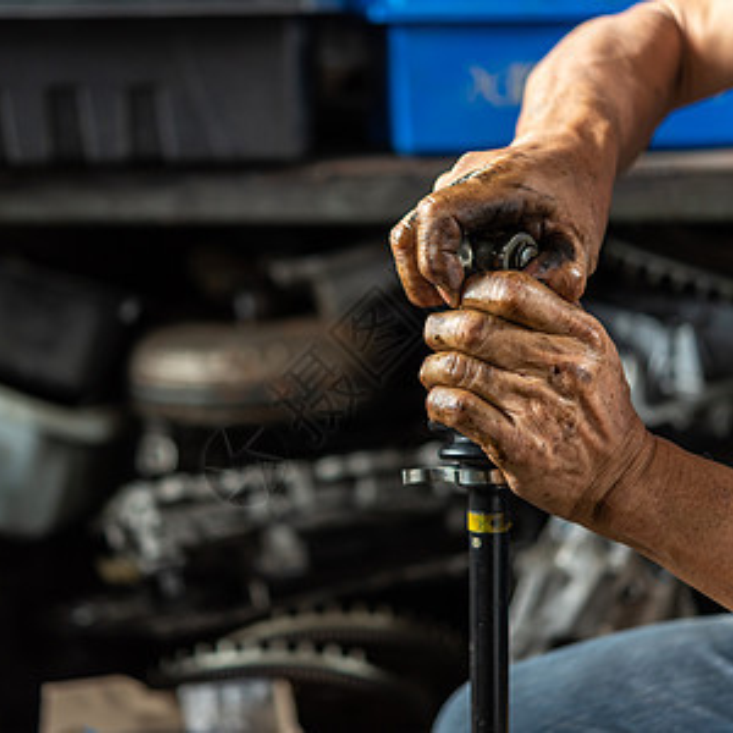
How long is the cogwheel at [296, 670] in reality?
approx. 0.28 metres
